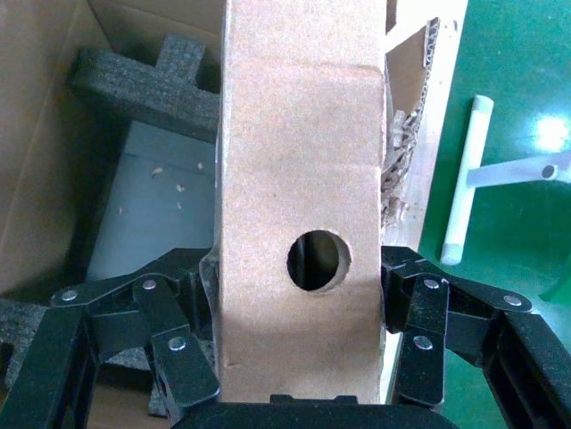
Checking: how far is the point at [318, 152] from my camera right now? A rough figure will do.
118 millimetres
Depth estimate for the box located at [302, 152], please. A rough figure will do.
117 millimetres
Taking depth into account, what's the distance between the point at [493, 176] and the box located at [302, 152]? A rough figure will do.
1105 millimetres
